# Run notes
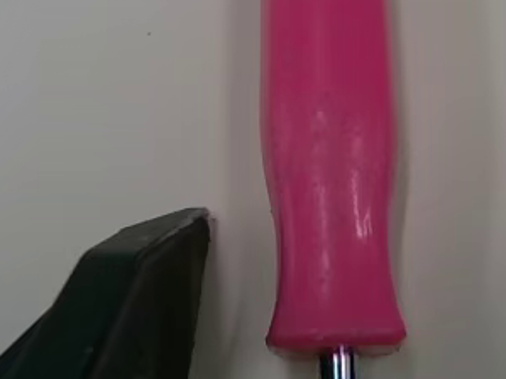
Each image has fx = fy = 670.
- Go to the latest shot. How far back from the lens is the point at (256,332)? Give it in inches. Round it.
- It's about 4 in away.
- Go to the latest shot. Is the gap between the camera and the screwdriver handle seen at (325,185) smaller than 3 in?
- no
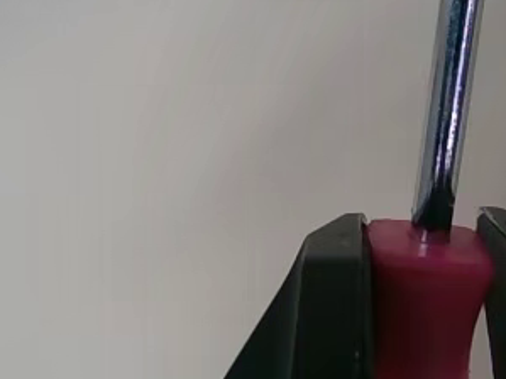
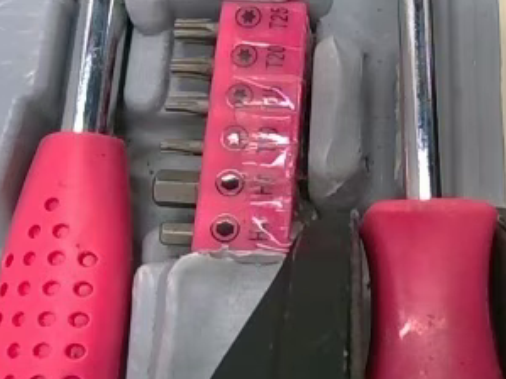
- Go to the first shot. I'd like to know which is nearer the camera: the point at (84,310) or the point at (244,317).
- Going with the point at (84,310).
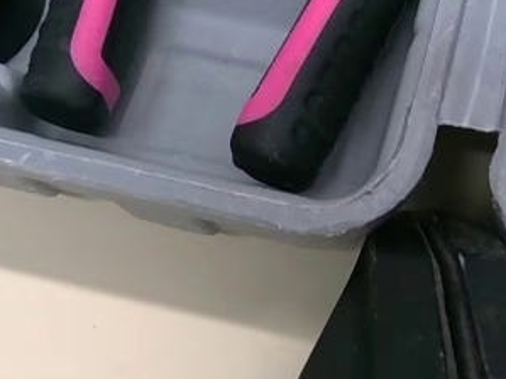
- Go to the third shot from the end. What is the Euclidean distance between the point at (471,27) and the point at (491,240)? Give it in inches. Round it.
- approx 1 in
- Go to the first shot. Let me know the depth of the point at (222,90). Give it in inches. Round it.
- That's 5 in.
